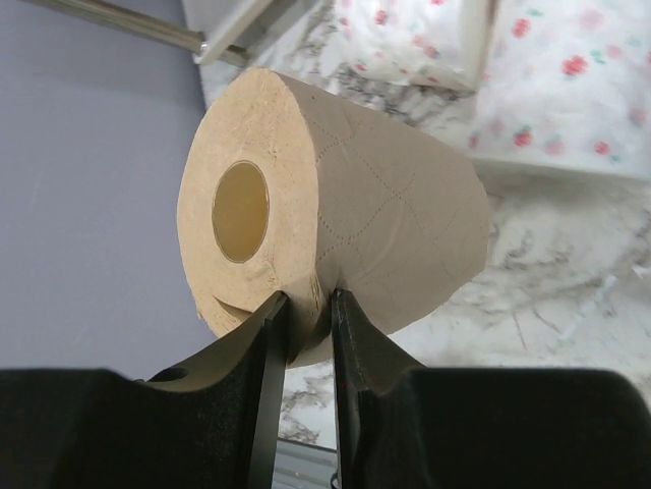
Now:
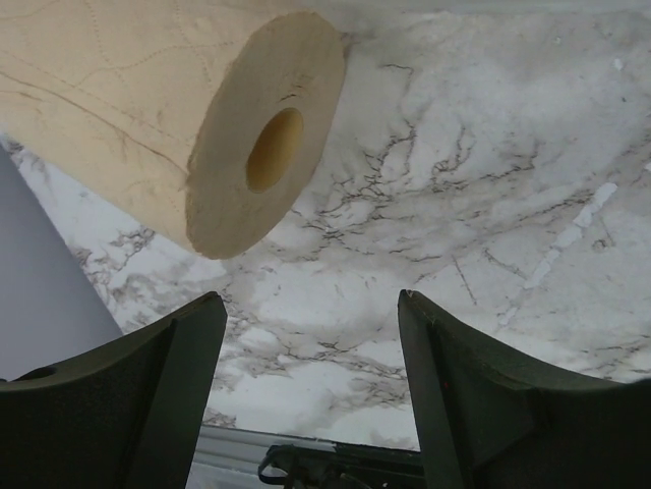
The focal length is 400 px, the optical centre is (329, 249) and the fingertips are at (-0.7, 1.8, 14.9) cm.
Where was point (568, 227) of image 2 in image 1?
[588, 301]
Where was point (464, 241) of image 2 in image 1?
[521, 302]
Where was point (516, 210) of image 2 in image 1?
[555, 285]
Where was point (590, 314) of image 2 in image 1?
[601, 363]
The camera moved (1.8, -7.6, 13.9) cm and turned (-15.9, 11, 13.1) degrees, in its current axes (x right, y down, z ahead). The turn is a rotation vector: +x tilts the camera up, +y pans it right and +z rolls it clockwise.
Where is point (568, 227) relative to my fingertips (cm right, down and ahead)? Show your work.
In image 1: (588, 301)
Lens distortion: small
With the camera's turn undone = (588, 301) rotated by (15.9, -11, -13.1) degrees = (487, 143)
Disparity in y = 143 - 227 = -84 px
Pixels from centre = 143 - 249 = -106 px
Depth = (focal length · move down - pixels from centre · move ahead) / disparity = (400 · (-7.6) - (-106) · 13.9) / (-84) = (-3040 - (-1473.4)) / (-84) = -1566.6 / (-84) = 18.6 cm
Right of the camera = (x - centre x) · depth / focal length = (568 - 329) · 18.6 / 400 = 11.1 cm
Down from the camera = (y - centre y) · depth / focal length = (227 - 249) · 18.6 / 400 = -1.0 cm
From the fingertips = (right, down, depth) - fingertips = (11.1, -1.0, 18.6) - (-0.7, 1.8, 14.9) = (11.8, -2.8, 3.7) cm
Would the fingertips close on that exact spot? no
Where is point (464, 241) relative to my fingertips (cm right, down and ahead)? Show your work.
In image 1: (521, 302)
Lens distortion: small
With the camera's turn undone = (521, 302) rotated by (15.9, -11, -13.1) degrees = (430, 157)
Disparity in y = 157 - 241 = -84 px
Pixels from centre = 157 - 249 = -92 px
Depth = (focal length · move down - pixels from centre · move ahead) / disparity = (400 · (-7.6) - (-92) · 13.9) / (-84) = (-3040 - (-1278.8)) / (-84) = -1761.2 / (-84) = 21.0 cm
Right of the camera = (x - centre x) · depth / focal length = (464 - 329) · 21.0 / 400 = 7.1 cm
Down from the camera = (y - centre y) · depth / focal length = (241 - 249) · 21.0 / 400 = -0.4 cm
From the fingertips = (right, down, depth) - fingertips = (7.1, -0.4, 21.0) - (-0.7, 1.8, 14.9) = (7.8, -2.2, 6.1) cm
Would the fingertips close on that exact spot? no
